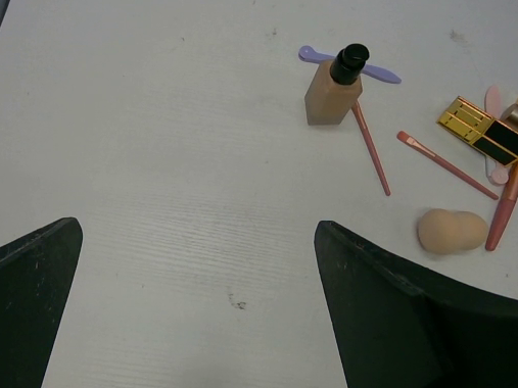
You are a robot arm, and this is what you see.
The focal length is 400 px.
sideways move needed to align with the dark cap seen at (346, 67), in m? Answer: Right by 0.106 m
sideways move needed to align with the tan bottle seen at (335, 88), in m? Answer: Right by 0.104 m
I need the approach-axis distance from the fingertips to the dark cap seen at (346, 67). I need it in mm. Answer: 176 mm
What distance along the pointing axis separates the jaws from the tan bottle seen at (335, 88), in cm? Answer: 17.9 cm
